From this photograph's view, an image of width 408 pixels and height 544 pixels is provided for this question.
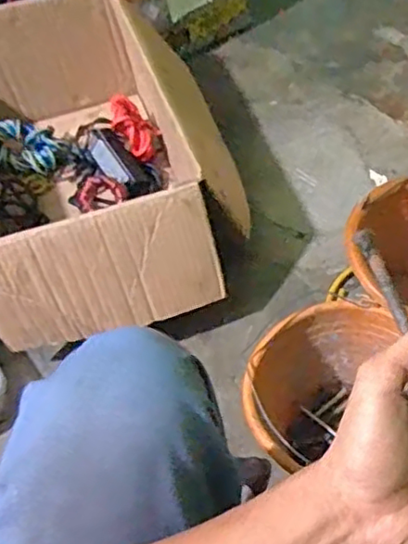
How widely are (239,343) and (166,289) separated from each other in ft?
0.486

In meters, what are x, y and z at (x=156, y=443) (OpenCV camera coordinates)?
(-0.026, 0.098, 0.351)

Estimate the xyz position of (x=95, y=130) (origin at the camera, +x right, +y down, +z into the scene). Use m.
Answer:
(-0.169, -0.224, 1.110)

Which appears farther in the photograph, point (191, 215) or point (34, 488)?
point (191, 215)

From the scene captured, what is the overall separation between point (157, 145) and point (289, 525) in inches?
36.71

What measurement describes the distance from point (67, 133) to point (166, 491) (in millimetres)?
964

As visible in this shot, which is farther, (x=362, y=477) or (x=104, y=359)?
(x=104, y=359)

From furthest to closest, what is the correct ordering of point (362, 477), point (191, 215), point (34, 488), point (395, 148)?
point (395, 148)
point (191, 215)
point (34, 488)
point (362, 477)

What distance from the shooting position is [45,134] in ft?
3.909

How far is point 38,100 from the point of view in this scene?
49.23 inches

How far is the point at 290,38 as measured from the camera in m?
1.376

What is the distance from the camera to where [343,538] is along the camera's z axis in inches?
11.28

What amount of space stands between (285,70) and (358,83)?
0.151 metres

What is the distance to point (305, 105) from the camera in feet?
4.156

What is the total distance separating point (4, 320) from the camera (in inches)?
35.37

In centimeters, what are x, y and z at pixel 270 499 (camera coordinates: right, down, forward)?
(3.4, 11.7, 30.6)

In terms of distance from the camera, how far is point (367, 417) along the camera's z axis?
0.926 feet

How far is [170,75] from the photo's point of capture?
1129mm

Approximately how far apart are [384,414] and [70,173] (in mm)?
965

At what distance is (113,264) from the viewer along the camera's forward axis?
2.850 feet

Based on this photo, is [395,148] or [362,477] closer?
[362,477]

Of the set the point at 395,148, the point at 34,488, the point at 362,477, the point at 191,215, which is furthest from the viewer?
the point at 395,148
